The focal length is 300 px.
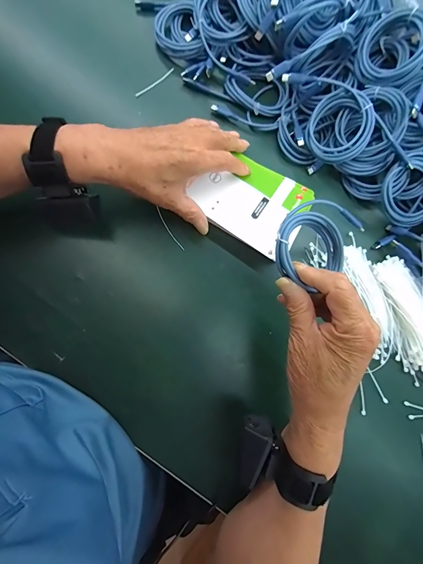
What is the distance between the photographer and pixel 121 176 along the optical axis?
297mm

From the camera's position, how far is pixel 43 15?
0.575 m

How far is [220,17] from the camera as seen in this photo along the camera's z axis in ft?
1.307

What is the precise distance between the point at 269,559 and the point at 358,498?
15.6cm

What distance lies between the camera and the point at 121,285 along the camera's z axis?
1.224 feet

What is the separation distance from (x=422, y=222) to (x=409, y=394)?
219 mm

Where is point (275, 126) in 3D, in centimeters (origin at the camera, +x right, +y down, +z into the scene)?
(8.7, -21.0, 40.2)

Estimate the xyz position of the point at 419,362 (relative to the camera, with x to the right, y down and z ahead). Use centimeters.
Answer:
(25.5, 9.9, 36.5)

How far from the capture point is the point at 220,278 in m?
0.384

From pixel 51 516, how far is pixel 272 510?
7.33 inches

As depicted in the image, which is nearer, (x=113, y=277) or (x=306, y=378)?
(x=306, y=378)

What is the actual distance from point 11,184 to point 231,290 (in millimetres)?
265

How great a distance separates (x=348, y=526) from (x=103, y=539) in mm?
290

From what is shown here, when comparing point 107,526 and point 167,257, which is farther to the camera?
point 167,257

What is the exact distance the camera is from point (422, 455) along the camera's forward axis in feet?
1.175

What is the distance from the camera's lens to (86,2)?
0.596 meters

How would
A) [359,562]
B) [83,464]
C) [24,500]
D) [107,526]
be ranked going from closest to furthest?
1. [24,500]
2. [107,526]
3. [83,464]
4. [359,562]

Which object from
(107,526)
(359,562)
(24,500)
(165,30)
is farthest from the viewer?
(165,30)

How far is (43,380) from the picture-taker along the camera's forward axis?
0.315m

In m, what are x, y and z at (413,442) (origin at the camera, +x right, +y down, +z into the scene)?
(0.247, 0.196, 0.362)

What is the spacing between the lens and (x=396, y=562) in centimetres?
34.0

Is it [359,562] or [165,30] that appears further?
[165,30]
